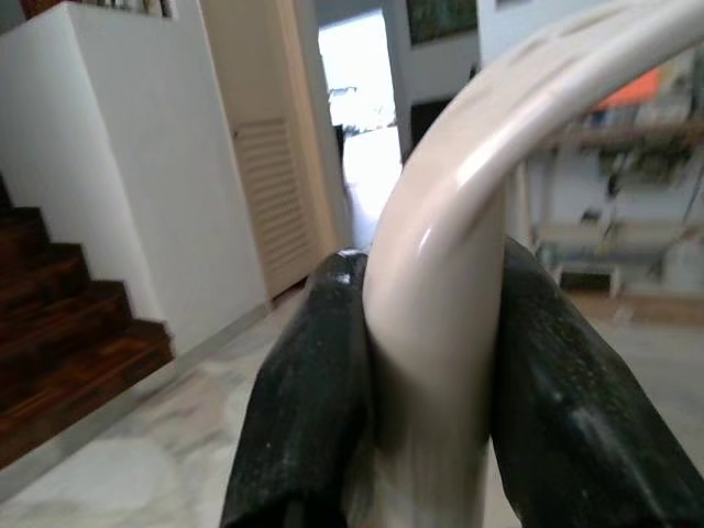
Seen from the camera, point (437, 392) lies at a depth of 6.5 centimeters.
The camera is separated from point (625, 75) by 7.7 centimeters.
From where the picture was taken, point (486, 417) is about 7.0 centimeters away.
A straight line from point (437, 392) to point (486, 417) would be 1.2 centimeters long.
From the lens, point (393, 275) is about 6.0 centimeters away.
